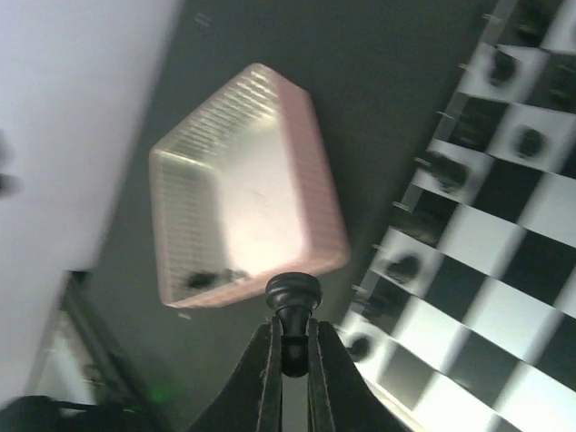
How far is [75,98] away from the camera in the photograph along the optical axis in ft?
1.716

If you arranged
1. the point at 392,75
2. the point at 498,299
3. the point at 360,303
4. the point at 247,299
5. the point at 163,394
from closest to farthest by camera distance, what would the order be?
the point at 498,299
the point at 360,303
the point at 392,75
the point at 247,299
the point at 163,394

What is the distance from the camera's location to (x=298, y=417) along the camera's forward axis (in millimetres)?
276

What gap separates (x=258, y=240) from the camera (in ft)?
1.082

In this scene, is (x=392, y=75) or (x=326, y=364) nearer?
(x=326, y=364)

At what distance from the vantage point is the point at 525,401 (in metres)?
0.179

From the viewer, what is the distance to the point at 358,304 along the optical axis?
0.244 metres

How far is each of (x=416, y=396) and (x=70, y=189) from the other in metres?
0.574

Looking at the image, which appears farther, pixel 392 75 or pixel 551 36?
pixel 392 75

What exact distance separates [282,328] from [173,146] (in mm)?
328

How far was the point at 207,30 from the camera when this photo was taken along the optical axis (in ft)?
1.449

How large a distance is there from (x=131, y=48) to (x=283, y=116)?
1.355 feet

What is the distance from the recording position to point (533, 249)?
18.6 centimetres

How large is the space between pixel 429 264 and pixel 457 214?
1.35 inches

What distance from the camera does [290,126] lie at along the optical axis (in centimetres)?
27.5

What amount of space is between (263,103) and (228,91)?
39mm

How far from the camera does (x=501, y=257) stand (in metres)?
0.195

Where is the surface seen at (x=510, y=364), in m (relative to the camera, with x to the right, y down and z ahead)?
(0.116, 0.078, 0.185)

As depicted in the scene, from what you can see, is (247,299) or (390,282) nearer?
(390,282)

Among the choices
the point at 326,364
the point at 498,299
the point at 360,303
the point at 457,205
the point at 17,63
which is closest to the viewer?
the point at 326,364

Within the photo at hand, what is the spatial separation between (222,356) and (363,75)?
0.284 m

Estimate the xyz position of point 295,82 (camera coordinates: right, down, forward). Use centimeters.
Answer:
(0.7, -12.6, 33.4)

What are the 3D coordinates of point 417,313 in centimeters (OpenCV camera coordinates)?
(8.0, 6.0, 21.9)
